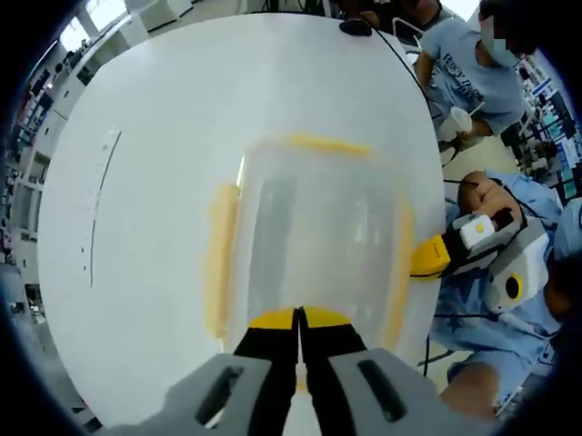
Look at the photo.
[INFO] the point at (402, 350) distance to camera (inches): 7.3
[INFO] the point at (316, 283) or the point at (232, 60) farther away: point at (232, 60)
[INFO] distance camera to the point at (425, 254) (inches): 7.1
